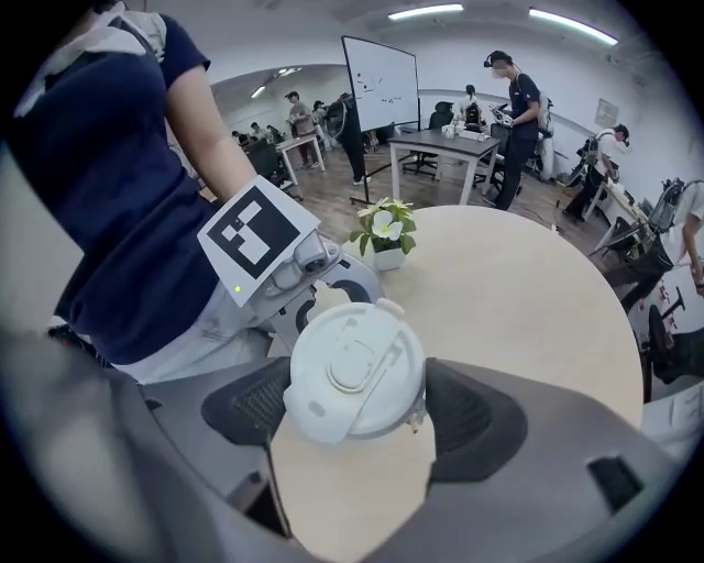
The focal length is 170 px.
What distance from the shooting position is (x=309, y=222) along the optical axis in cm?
12.1

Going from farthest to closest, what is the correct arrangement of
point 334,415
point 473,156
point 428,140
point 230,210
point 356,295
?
1. point 428,140
2. point 473,156
3. point 356,295
4. point 230,210
5. point 334,415

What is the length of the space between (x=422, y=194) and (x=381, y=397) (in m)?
2.317

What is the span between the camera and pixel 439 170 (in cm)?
208.1

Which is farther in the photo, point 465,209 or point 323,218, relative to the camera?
point 323,218

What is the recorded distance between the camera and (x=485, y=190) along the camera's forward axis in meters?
1.707

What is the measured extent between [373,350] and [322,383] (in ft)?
0.119

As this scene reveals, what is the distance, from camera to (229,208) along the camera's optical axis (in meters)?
0.098

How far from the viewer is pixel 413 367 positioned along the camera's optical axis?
0.295 ft

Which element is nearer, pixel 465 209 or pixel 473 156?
pixel 465 209

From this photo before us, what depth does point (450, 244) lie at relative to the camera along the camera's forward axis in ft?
1.235

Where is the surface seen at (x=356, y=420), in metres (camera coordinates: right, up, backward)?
(0.001, -0.066, -0.063)

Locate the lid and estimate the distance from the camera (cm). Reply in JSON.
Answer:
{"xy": [354, 368], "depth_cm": 8.3}

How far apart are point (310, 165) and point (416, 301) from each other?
12.852 feet

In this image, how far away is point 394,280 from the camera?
0.343 m

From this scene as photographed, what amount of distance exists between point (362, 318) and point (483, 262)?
0.375m

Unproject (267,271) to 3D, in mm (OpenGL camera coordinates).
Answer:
(-65, 5, -114)

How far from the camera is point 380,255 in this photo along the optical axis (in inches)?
12.18
